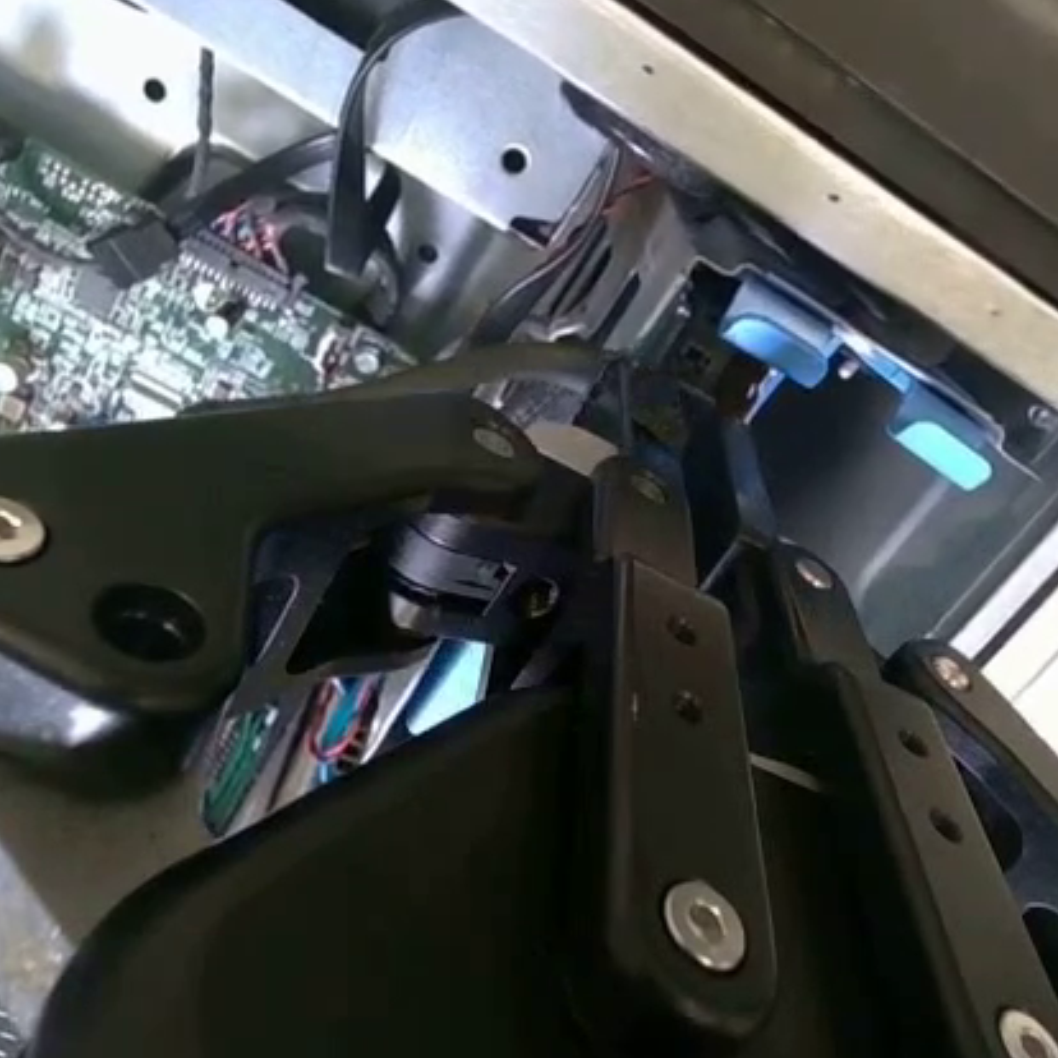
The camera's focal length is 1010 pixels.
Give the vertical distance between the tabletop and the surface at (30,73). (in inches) 0.0 inches
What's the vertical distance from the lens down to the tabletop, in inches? 11.6 inches
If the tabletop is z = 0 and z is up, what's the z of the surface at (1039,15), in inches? 6.5 inches
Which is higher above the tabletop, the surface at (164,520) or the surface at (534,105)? the surface at (164,520)
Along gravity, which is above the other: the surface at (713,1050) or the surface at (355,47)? the surface at (713,1050)
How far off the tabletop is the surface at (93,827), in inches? 9.6 inches
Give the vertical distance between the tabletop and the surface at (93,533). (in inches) 9.0 inches
